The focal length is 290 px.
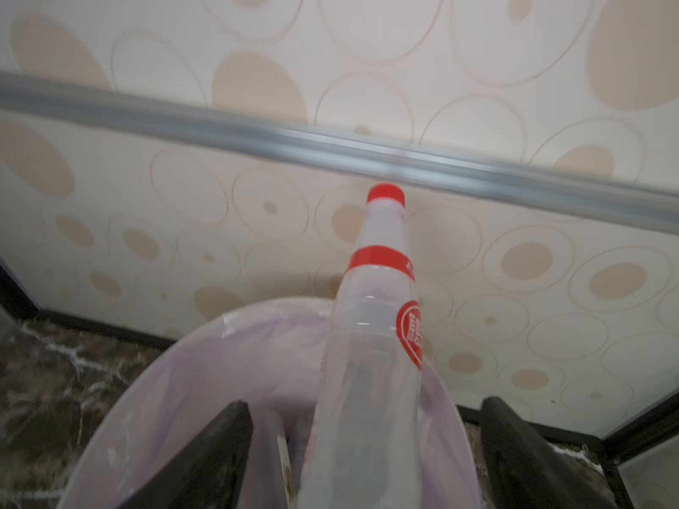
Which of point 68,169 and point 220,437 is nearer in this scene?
point 220,437

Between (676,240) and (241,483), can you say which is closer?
(241,483)

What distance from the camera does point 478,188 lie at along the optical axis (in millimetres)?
266

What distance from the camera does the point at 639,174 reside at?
0.249 metres

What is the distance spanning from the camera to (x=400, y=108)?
10.72 inches

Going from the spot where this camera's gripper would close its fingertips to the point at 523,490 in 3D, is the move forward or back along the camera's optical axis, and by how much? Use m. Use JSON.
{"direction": "back", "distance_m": 0.029}

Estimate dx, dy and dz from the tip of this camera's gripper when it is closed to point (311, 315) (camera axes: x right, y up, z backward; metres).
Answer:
(-0.036, -0.011, -0.211)

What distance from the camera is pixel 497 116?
0.254 meters

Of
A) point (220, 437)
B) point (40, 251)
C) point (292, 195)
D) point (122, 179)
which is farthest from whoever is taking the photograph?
point (40, 251)

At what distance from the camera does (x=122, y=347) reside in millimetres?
588

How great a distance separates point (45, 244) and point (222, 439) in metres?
0.660

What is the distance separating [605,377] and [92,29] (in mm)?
782

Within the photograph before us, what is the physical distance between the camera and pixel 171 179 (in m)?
0.396

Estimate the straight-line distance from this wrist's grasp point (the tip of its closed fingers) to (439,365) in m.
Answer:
0.462

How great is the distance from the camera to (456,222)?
0.331 metres

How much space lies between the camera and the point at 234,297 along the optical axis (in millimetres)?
518

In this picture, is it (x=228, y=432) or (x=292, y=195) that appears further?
(x=292, y=195)

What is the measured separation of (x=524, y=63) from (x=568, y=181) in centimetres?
10.5

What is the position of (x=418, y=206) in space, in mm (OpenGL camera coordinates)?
(96, 53, -331)

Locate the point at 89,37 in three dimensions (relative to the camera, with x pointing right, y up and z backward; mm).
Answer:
(-248, 204, -310)

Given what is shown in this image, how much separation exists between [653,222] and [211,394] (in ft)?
1.498

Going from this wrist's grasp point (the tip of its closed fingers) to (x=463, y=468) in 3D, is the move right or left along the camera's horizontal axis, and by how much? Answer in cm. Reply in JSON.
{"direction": "right", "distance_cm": 7.9}

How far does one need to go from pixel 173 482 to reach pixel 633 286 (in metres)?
0.472

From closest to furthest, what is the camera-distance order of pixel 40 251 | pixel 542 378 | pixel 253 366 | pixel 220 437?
pixel 220 437, pixel 253 366, pixel 542 378, pixel 40 251

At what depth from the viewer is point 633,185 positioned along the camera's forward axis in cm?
24.2

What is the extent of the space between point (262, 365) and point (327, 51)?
0.311m

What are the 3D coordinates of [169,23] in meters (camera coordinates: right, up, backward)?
(-0.158, 0.203, -0.282)
